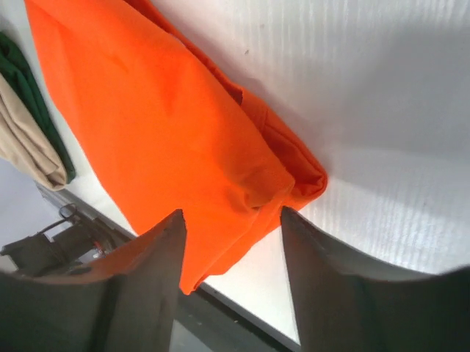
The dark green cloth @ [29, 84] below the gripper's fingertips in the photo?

no

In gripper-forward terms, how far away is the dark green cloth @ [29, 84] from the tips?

about 26.8cm

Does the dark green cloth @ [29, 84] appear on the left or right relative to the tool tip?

left

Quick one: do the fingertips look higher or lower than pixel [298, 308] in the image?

higher

